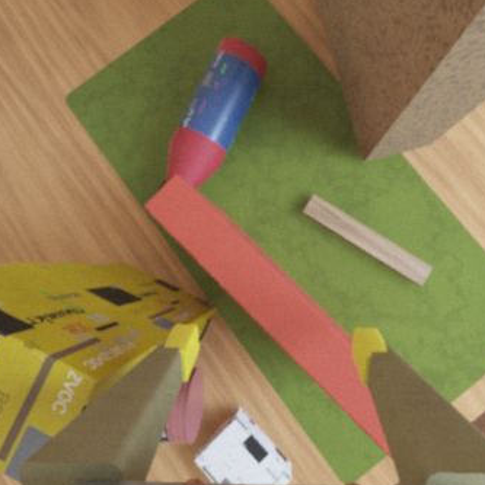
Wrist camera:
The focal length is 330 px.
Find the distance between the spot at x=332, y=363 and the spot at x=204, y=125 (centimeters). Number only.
20.8
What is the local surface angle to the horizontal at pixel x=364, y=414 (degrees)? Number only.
0
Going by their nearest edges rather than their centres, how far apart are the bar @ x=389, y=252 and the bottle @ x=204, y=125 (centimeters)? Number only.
8.6
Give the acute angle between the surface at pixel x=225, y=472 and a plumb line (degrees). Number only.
90
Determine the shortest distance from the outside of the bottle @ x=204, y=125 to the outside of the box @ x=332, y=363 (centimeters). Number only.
2.1
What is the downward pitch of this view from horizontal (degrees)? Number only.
82
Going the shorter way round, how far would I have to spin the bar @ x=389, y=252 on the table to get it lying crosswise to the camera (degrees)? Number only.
33
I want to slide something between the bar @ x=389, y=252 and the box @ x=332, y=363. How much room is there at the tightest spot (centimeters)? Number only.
5.2
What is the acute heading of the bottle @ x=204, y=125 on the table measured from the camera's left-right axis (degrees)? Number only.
65
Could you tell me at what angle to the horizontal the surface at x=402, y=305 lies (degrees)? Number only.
0
